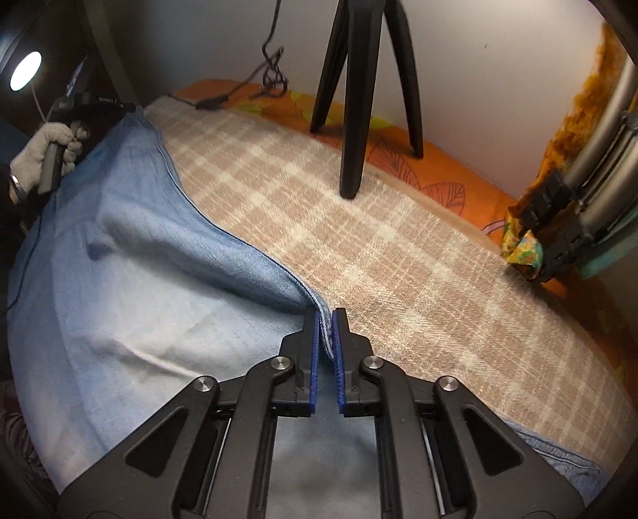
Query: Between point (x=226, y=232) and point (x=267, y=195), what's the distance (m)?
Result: ~0.043 m
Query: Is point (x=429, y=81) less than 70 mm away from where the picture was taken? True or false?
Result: false
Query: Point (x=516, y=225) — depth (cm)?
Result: It's about 15.5 cm away.
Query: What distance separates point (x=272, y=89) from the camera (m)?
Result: Approximately 0.290 m.
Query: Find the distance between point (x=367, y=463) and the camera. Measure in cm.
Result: Point (x=367, y=463) sits about 9.3 cm away.
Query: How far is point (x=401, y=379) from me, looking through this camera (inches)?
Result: Point (x=401, y=379) sits about 2.7 in away.
